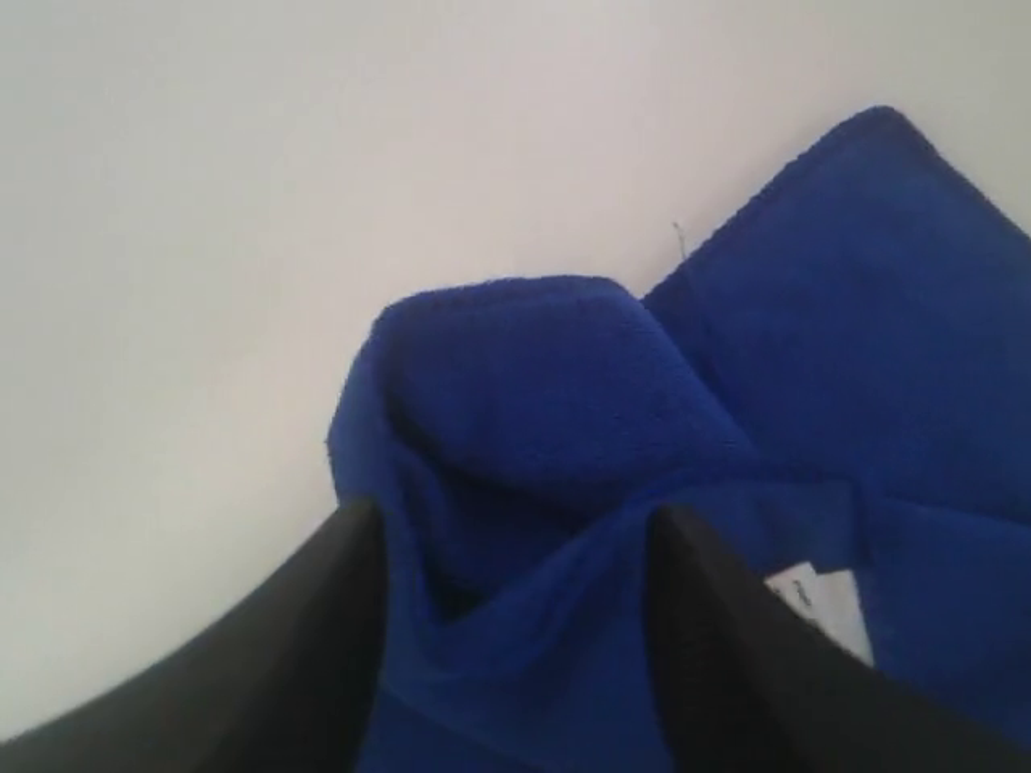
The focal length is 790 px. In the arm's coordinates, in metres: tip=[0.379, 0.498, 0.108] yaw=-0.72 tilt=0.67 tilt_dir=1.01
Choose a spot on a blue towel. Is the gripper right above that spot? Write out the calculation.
Blue towel: pixel (817, 385)
Where the gripper would land: (547, 581)
Error right in the picture ≈ 0.077 m
Error up in the picture ≈ 0.054 m
Picture right, in the arm's axes = (cos(yaw), sin(yaw)) = (cos(-0.72), sin(-0.72)) = (0.752, -0.659)
Picture up, in the arm's axes = (-sin(yaw), cos(yaw)) = (0.659, 0.752)
Move = error right * picture right + error up * picture up = 0.077 * (0.752, -0.659) + 0.054 * (0.659, 0.752) = (0.093, -0.010) m
Target = tip + move = (0.379, 0.498) + (0.093, -0.010) = (0.472, 0.488) m
Length of the move = sqrt(0.093^2 + (-0.010)^2) = 0.094 m
Lined up (within 0.02 m)? 0.094 >= 0.02, so no
